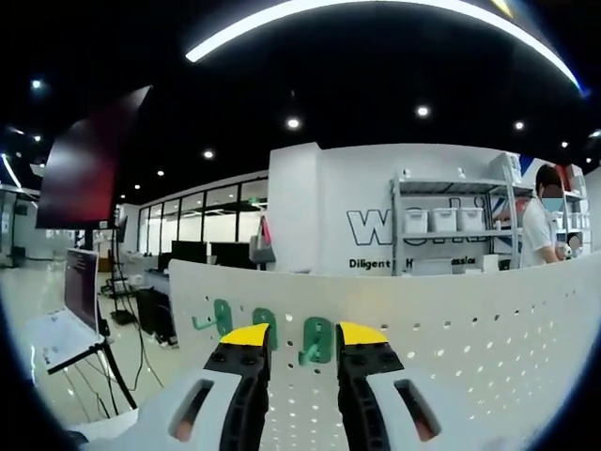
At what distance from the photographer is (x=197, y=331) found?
0.665 feet

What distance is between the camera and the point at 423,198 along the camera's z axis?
2.24m

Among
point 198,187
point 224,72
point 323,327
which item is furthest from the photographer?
point 198,187

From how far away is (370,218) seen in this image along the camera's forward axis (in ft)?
8.15

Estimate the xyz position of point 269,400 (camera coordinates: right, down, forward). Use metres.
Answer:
(-0.038, 0.188, 0.160)

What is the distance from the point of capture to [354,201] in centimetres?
257.5

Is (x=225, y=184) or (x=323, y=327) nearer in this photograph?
(x=323, y=327)

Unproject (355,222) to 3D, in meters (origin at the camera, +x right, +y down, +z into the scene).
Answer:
(0.676, -0.135, 2.551)

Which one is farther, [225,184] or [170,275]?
[225,184]

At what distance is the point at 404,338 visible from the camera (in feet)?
0.40

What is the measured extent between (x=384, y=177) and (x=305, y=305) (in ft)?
8.72

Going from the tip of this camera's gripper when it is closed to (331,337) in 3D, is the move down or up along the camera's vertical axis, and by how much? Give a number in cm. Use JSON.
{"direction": "down", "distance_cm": 2.9}

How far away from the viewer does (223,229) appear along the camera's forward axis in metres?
3.87

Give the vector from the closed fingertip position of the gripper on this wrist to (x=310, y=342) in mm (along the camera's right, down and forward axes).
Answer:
(-6, 37, 21)

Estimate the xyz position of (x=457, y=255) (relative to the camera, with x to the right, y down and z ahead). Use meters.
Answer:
(1.971, 0.289, 1.976)

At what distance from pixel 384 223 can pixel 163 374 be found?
9.735ft

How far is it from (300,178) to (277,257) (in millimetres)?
1085

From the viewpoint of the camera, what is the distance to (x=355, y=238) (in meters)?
2.54

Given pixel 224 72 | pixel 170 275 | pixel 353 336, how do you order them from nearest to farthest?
pixel 353 336 < pixel 170 275 < pixel 224 72

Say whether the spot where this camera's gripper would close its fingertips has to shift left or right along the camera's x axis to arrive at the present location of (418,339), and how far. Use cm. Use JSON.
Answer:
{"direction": "right", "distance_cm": 7.6}

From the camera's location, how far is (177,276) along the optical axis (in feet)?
0.72

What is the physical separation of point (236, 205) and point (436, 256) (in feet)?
11.80

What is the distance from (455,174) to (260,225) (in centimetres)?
280.4

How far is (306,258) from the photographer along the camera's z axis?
245.0 cm

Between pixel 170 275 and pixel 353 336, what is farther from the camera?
pixel 170 275

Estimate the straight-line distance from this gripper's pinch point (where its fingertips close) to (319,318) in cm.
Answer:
2.4

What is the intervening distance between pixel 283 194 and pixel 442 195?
2175mm
